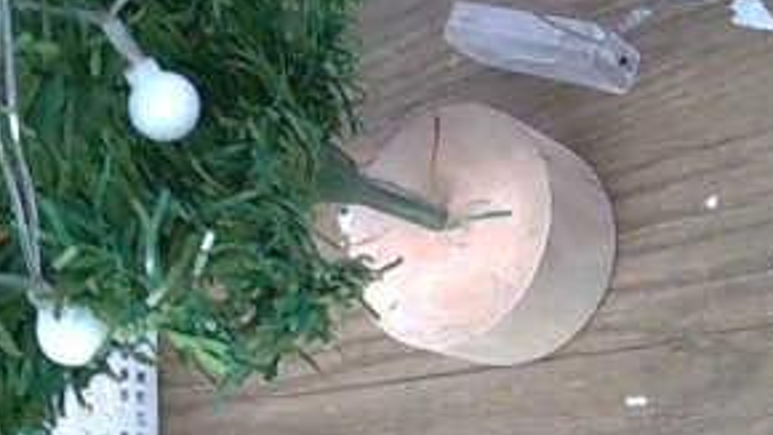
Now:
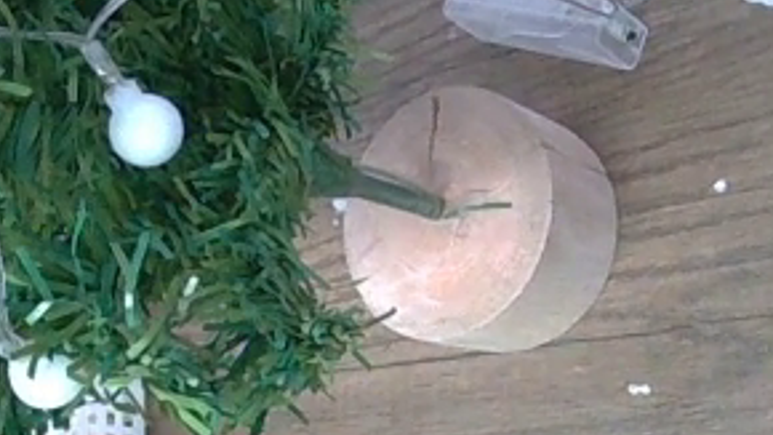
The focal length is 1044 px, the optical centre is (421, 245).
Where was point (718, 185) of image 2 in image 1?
[709, 201]
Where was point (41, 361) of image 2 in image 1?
moved
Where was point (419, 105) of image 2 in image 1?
[422, 124]
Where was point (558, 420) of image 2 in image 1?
[558, 432]
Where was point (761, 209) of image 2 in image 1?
[751, 224]
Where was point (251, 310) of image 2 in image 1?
moved
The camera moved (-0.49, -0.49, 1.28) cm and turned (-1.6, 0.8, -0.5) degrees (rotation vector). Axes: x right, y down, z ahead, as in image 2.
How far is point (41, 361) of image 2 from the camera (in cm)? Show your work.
Same point in image 1: it moved, so can't triangulate
Estimated depth ≈ 19.9 cm
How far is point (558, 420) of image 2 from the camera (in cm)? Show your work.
Same point in image 1: (558, 432)
Lens distortion: small
Corrected for the turn = (558, 432) rotated by (1.6, -0.8, 0.5) degrees = (541, 403)
Shift in x = 541 - 558 = -17 px
Pixels from centre = 541 - 421 = 120 px
Depth = (focal length · move right - pixels from centre · move ahead) / shift = (1044 · (-0.49) - 120 · 1.28) / (-17) = (-511.56 - 153.6) / (-17) = -665.16 / (-17) = 39.1 cm
